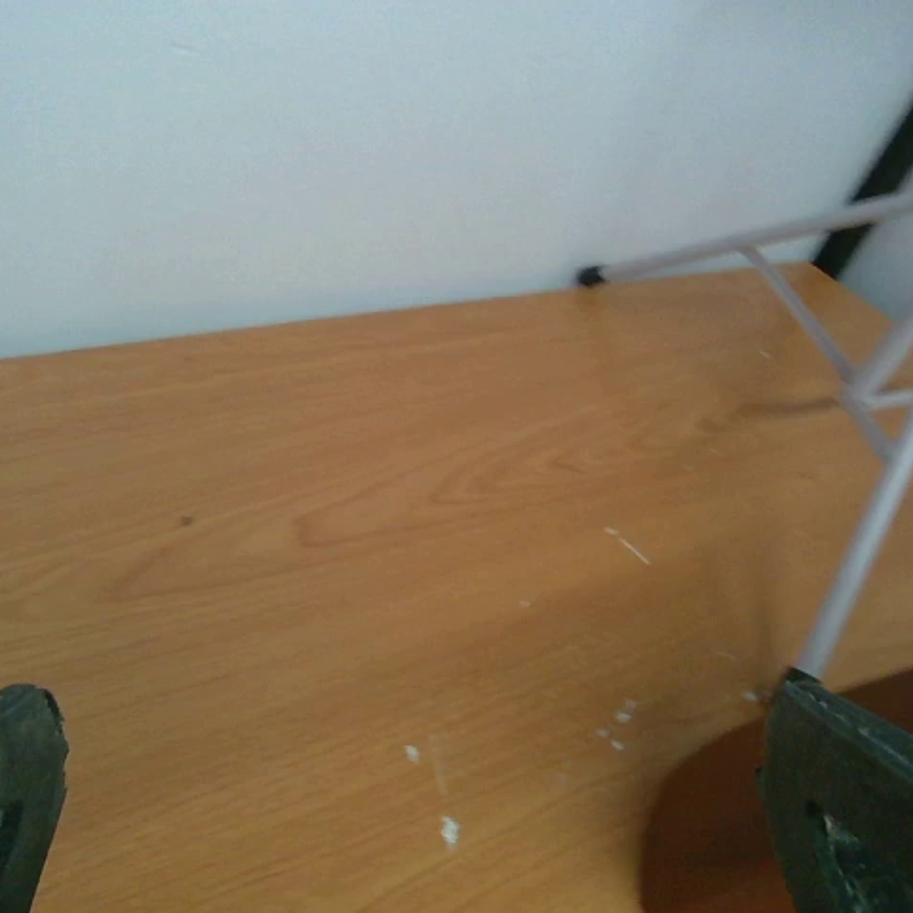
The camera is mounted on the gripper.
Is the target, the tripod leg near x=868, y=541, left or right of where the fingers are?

My answer: right.

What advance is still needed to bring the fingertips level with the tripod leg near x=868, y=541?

Something like 0.277 m.

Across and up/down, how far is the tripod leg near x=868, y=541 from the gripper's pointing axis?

It's 0.251 m right and 0.137 m down.

